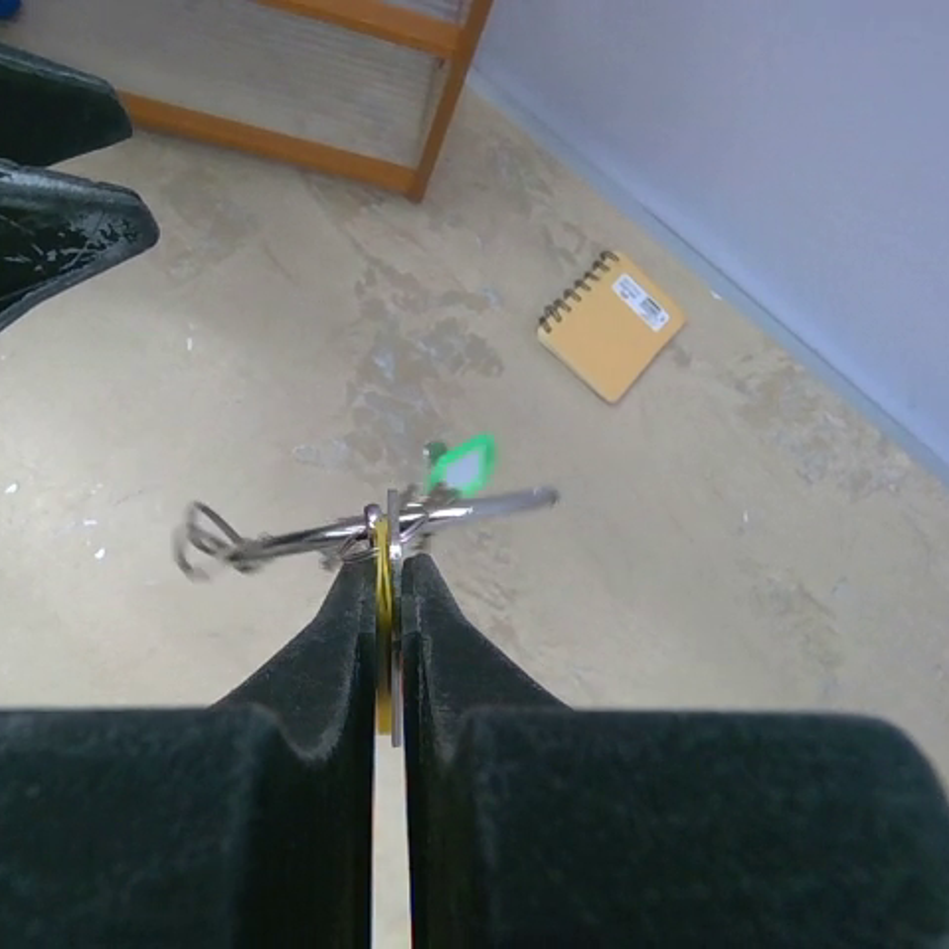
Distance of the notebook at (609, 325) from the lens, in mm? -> Estimated at 597 mm.
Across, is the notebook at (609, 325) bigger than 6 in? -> No.
